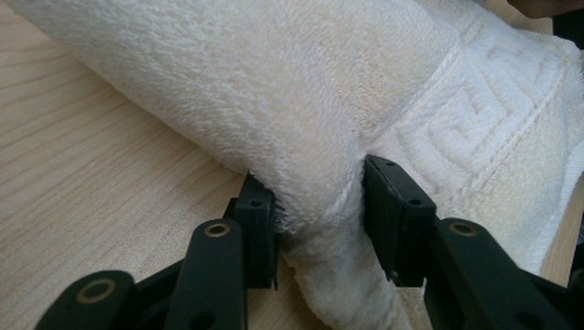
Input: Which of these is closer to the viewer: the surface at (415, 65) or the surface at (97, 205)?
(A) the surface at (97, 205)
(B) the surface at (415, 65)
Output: (A)
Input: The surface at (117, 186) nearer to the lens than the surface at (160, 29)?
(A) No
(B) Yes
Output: (A)
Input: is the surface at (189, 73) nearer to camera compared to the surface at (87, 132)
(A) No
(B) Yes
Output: (B)
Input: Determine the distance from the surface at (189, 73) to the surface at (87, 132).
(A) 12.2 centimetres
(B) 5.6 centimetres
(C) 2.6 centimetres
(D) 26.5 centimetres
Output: (B)
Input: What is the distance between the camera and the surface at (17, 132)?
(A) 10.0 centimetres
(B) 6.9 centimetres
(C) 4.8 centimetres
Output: (A)
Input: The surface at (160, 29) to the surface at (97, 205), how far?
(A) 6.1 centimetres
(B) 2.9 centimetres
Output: (A)
